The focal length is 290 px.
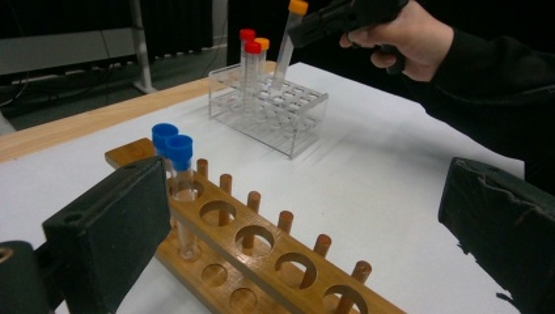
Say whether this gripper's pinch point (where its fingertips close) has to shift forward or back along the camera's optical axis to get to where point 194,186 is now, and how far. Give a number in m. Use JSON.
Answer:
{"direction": "forward", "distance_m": 0.089}

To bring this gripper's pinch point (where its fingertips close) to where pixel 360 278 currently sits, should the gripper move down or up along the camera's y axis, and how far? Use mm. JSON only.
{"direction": "down", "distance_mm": 66}

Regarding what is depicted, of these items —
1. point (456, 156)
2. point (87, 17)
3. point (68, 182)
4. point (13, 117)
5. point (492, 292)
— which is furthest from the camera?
point (87, 17)

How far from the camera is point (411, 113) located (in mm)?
558

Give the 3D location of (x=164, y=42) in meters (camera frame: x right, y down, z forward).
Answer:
(-0.923, -0.936, 2.303)

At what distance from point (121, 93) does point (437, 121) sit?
1.839 metres

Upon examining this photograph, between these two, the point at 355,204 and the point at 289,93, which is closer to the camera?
the point at 355,204

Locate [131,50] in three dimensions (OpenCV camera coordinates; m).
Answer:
(-0.879, -0.645, 1.699)

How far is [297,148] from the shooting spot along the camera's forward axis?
15.28 inches

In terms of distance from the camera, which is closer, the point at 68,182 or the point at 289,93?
the point at 68,182

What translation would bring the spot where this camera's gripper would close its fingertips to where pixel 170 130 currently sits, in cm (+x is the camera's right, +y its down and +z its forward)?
(-7.9, -2.5, 7.2)

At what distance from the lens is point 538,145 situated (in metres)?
0.346

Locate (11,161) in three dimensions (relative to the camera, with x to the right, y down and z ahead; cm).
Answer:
(-29.6, 0.5, 31.4)

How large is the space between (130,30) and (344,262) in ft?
6.030

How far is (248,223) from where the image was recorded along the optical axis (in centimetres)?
17.7

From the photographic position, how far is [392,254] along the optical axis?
0.277 metres

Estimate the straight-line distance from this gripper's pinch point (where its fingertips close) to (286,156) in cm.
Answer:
27.5

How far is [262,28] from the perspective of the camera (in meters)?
1.414

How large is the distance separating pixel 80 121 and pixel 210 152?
224 millimetres

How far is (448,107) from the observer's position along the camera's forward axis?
38.1 cm

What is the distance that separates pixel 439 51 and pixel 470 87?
60 millimetres

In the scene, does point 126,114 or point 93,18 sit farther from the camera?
point 93,18

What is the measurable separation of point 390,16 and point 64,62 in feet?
5.672

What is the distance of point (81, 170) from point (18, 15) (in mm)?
1761

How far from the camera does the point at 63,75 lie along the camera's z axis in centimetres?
190.2

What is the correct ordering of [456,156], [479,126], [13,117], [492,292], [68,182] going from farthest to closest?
1. [13,117]
2. [456,156]
3. [479,126]
4. [68,182]
5. [492,292]

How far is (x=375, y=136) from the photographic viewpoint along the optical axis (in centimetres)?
46.2
